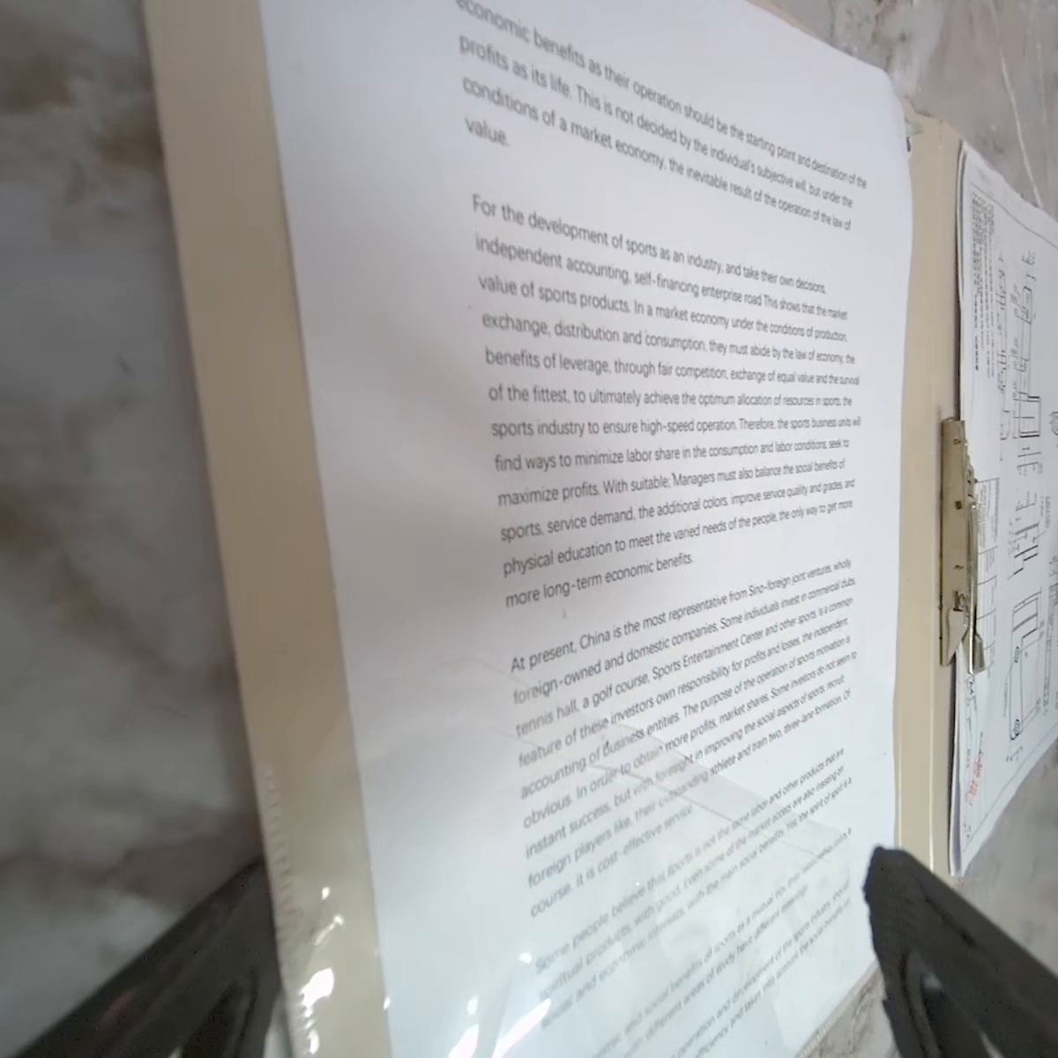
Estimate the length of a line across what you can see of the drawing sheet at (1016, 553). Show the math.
Actual size ~ 31.2 cm
Endpoints: (1014, 791), (1020, 197)
Size in the image = sqrt((1020 - 1014)**2 + (791 - 197)**2) = 594 px
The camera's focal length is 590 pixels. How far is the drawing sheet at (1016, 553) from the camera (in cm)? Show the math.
Distance = focal length * actual size / size in the image = 590 * 31.2 / 594 = 31.0 cm
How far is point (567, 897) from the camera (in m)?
0.132
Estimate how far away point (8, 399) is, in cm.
7.2
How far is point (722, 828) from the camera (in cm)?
16.6
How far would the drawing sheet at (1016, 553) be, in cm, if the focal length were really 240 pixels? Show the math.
Distance = focal length * actual size / size in the image = 240 * 31.2 / 594 = 12.6 cm
